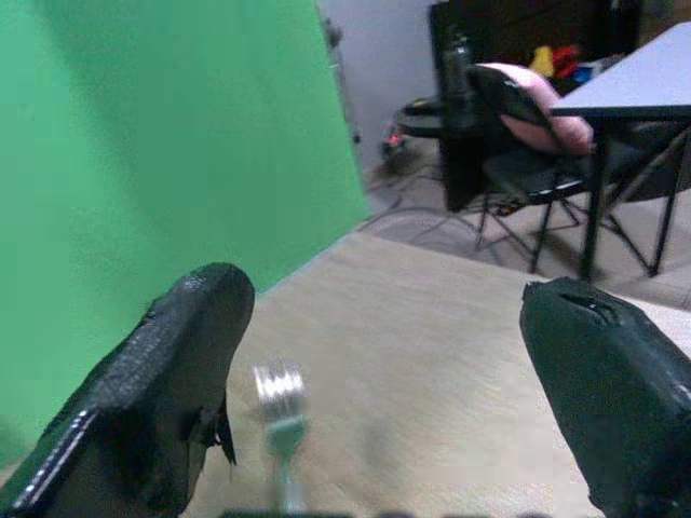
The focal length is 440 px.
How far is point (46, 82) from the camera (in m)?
0.281
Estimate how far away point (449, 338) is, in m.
0.323
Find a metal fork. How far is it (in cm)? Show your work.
Pixel: (279, 380)
Endpoints: (267, 440), (303, 434)
Span in pixels = √((303 − 267)² + (440 − 434)²) = 36 px
True span ≈ 2.5 cm
Depth = focal length × true span / span in pixels = 440 × 2.5 / 36 = 30.6 cm
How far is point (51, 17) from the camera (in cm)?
27.6
